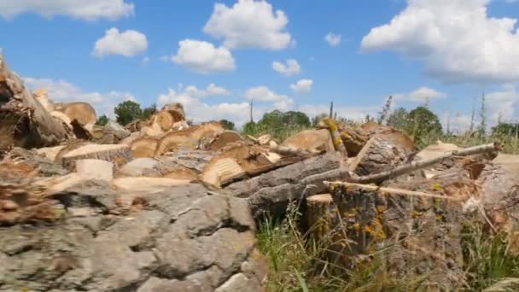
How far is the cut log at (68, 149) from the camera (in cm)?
564.8
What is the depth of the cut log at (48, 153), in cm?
581.6
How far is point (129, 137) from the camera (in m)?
7.236
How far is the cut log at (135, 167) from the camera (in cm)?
480.5
